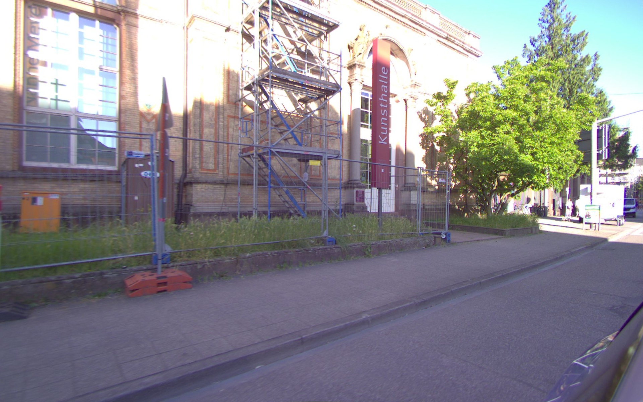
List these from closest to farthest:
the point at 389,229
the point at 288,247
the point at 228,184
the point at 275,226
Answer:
the point at 288,247
the point at 275,226
the point at 389,229
the point at 228,184

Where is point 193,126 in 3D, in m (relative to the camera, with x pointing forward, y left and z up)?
(9.85, 3.68, 2.02)

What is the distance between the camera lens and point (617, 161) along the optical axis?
98.2 ft

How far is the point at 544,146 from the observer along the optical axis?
14.6 meters

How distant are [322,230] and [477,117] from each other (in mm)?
8616

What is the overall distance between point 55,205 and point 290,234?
5903 millimetres

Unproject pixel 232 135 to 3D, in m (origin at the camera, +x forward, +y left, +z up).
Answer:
(10.64, 2.70, 1.91)

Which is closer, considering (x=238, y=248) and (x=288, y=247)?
(x=238, y=248)

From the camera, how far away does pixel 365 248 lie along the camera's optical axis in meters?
7.89

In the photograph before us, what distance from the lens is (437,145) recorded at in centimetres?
1724

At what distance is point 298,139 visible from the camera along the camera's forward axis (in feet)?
39.7

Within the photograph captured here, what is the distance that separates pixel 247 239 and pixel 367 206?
8880 millimetres

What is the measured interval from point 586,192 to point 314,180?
20304 millimetres

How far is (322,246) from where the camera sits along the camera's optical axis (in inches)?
279

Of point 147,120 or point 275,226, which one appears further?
point 147,120

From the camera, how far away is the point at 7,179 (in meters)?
8.14

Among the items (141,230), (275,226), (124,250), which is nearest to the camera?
(124,250)

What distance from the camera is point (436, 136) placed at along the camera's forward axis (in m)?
15.7

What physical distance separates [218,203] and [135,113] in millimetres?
3467

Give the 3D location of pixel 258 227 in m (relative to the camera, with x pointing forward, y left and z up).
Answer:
(6.81, 1.21, -0.60)

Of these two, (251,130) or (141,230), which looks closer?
(141,230)

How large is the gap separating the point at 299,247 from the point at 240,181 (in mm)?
4628

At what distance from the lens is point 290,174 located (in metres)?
11.9
